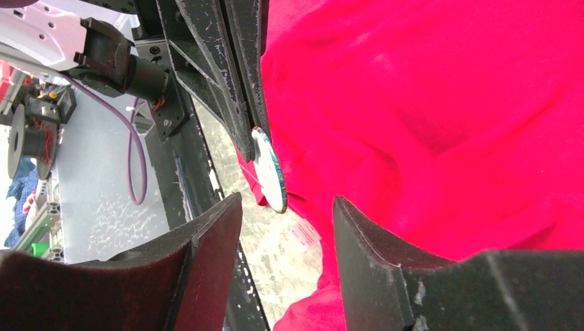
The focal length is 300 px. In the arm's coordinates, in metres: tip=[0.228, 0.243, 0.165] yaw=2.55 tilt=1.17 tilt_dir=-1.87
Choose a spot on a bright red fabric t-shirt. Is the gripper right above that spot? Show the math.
Bright red fabric t-shirt: at (426, 103)
Where the gripper would land: (285, 201)
Error right in the picture: about 0.043 m
Error up in the picture: about 0.095 m
Picture right, in the arm's axes = (cos(yaw), sin(yaw)) = (cos(2.55), sin(2.55)) = (-0.830, 0.558)
Picture up, in the arm's axes = (-sin(yaw), cos(yaw)) = (-0.558, -0.830)
Move = error right * picture right + error up * picture up = 0.043 * (-0.830, 0.558) + 0.095 * (-0.558, -0.830) = (-0.089, -0.055) m
Target = tip + move = (0.228, 0.243) + (-0.089, -0.055) = (0.139, 0.188) m
Length of the move = sqrt((-0.089)^2 + (-0.055)^2) = 0.105 m
Lined up (within 0.02 m)? 0.105 >= 0.02, so no
